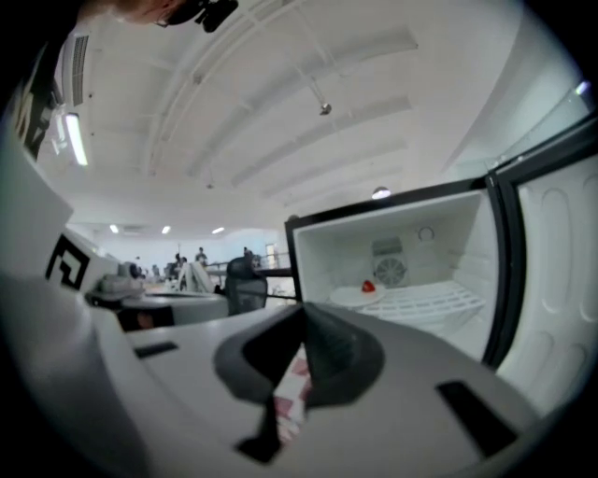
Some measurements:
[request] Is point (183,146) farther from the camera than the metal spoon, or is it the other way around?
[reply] metal spoon not found
